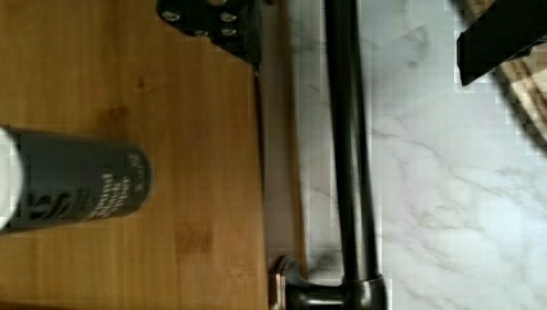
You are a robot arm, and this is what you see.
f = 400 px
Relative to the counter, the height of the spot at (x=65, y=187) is 64 mm.
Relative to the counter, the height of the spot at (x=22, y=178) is 83 mm.
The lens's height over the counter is 198 mm.
